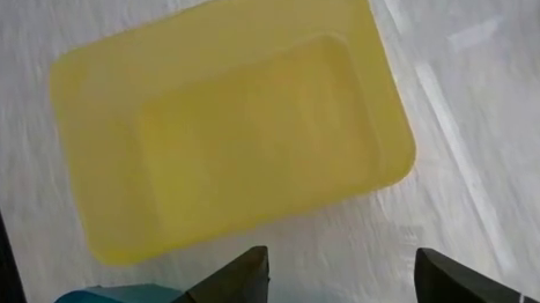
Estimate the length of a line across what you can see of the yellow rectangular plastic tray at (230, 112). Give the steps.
True size ≈ 24.6 cm
Edge pixels: (68, 162), (387, 66)
Size in pixels = √((387 - 68)² + (162 - 66)²) = 333 px
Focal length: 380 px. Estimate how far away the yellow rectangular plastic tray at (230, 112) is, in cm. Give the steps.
Depth = focal length × true size / size in pixels = 380 × 24.6 / 333 = 28.1 cm
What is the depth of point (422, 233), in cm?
25.8
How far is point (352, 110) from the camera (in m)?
0.263
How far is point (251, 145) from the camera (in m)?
0.271
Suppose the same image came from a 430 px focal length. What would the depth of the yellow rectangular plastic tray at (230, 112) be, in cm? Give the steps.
Depth = focal length × true size / size in pixels = 430 × 24.6 / 333 = 31.8 cm
